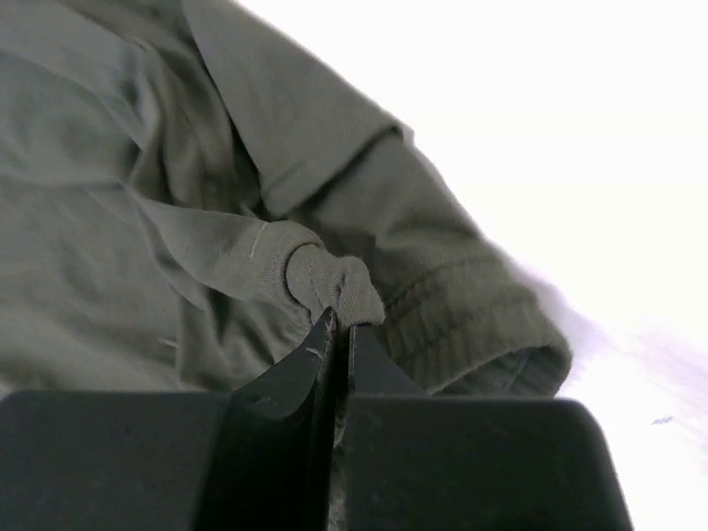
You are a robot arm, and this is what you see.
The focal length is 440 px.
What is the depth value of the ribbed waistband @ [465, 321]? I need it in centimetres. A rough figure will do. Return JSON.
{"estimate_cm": 17}
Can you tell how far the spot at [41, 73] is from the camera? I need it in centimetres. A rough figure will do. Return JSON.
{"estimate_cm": 25}
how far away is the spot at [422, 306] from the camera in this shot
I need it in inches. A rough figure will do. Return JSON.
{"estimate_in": 7}
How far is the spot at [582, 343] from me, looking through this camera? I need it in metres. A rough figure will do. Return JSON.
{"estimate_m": 0.19}
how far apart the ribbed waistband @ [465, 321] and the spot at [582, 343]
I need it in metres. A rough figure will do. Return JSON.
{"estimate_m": 0.06}
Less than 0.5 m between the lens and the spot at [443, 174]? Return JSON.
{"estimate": true}
